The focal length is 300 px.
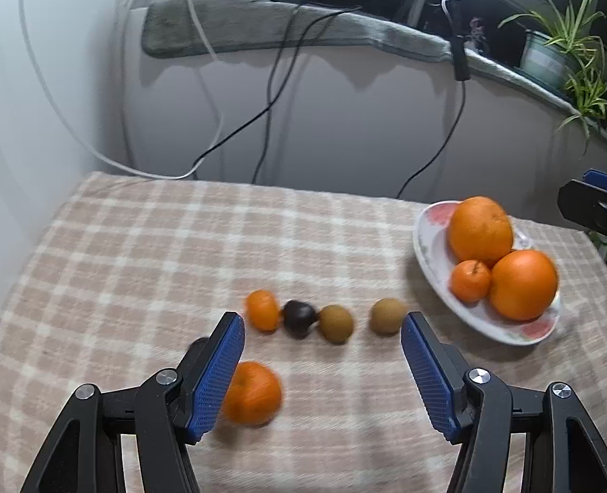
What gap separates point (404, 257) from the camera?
10.94 inches

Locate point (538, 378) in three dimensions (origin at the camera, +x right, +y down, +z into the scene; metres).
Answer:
(0.209, 0.122, 0.190)

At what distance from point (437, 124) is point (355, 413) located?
43.2 cm

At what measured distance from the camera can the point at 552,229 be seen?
37.0 centimetres

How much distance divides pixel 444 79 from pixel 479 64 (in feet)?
0.218

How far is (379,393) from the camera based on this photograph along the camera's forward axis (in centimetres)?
18.3

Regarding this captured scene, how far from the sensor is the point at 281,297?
0.746ft

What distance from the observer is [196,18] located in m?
0.282

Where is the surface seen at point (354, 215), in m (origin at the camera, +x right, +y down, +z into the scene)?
(0.054, -0.033, 0.312)

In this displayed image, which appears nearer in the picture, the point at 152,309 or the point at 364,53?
the point at 152,309

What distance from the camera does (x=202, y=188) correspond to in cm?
30.2

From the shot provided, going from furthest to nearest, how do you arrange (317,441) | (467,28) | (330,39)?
(467,28) > (330,39) > (317,441)

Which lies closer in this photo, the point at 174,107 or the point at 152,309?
the point at 152,309

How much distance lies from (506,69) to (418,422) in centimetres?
50.4

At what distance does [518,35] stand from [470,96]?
0.338 m

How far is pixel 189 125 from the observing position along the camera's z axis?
0.407 m

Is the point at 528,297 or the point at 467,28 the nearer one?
the point at 528,297

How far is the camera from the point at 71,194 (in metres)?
0.267

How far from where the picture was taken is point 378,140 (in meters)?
0.442

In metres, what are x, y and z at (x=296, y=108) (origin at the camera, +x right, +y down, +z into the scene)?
(-0.012, -0.199, 0.402)

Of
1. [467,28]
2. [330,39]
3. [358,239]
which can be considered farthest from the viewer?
[467,28]

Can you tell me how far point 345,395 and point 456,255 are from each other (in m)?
0.175

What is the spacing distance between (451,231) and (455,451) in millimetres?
199
